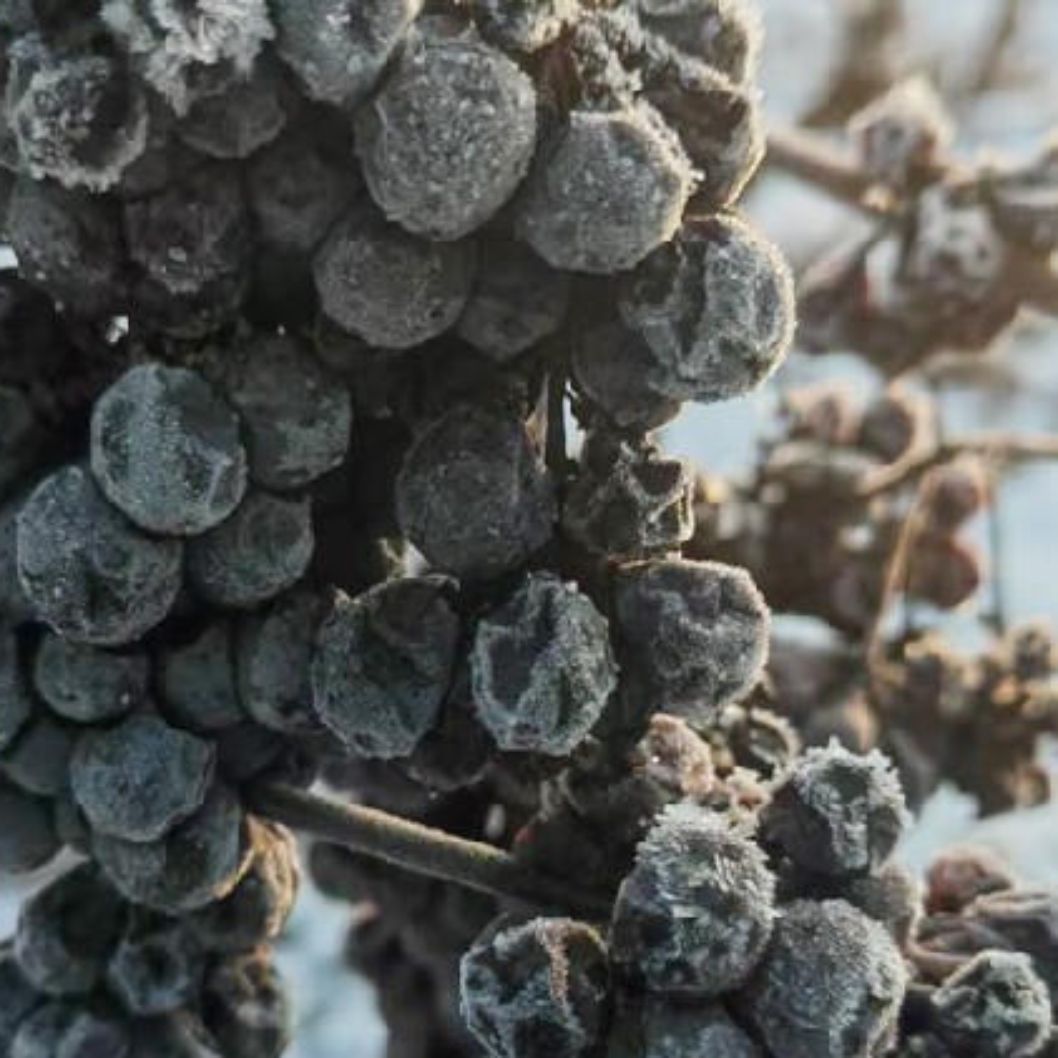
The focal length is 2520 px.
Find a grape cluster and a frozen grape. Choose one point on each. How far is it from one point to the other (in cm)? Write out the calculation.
Grape cluster: pixel (310, 277), depth ≈ 16.8 cm
Frozen grape: pixel (446, 134), depth ≈ 15.3 cm
Offset across the image ≈ 1.1 cm
Depth offset = 16.8 - 15.3 = 1.5 cm
Straight-line distance = sqrt(offset across the image^2 + depth offset^2) = sqrt(1.1^2 + 1.5^2) = 1.9 cm
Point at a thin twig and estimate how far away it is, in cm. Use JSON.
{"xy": [1039, 451], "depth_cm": 22.6}
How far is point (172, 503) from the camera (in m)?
0.165
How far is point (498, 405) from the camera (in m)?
0.168
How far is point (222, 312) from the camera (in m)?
0.166
